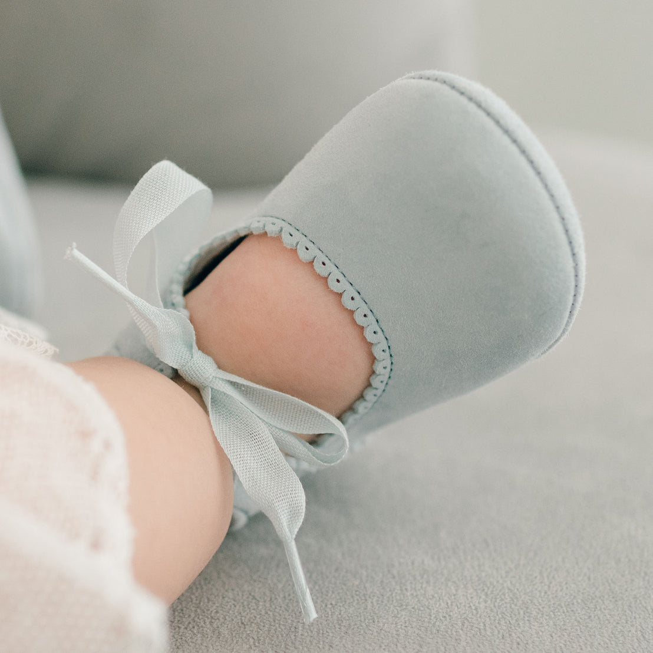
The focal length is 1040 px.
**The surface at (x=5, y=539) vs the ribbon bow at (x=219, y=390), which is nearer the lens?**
The surface at (x=5, y=539).

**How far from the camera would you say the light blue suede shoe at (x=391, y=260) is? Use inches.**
Approximately 7.7 inches.

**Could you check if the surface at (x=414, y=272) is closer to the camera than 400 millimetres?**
Yep.

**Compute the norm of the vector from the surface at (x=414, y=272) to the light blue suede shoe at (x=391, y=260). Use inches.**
Approximately 0.2 inches.

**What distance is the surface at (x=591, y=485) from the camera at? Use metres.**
Approximately 0.242 metres.

